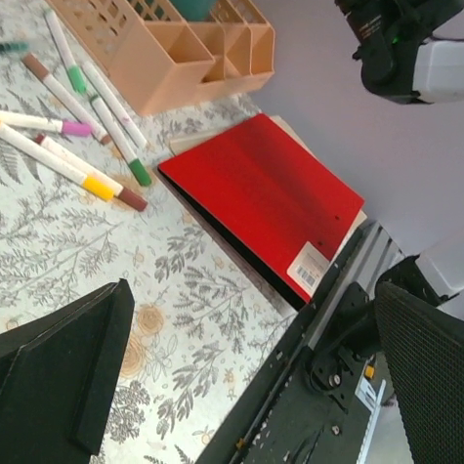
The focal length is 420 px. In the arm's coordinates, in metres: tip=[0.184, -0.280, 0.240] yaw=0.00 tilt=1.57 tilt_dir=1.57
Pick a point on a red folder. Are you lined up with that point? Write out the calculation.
Red folder: pixel (279, 205)
Where the gripper would land, going straight down: (40, 429)
Error right in the image ≈ 0.204 m
Error up in the image ≈ 0.312 m
Image right, in the arm's axes = (cos(yaw), sin(yaw)) = (cos(0.00), sin(0.00)) = (1.000, 0.000)
Image up, in the arm's axes = (-sin(yaw), cos(yaw)) = (0.000, 1.000)
Move = error right * image right + error up * image up = 0.204 * (1.000, 0.000) + 0.312 * (0.000, 1.000) = (0.204, 0.312) m
Target = tip + move = (0.184, -0.280) + (0.204, 0.312) = (0.388, 0.032) m
Length of the move = sqrt(0.204^2 + 0.312^2) = 0.373 m
Lined up (within 0.02 m)? 0.373 >= 0.02, so no
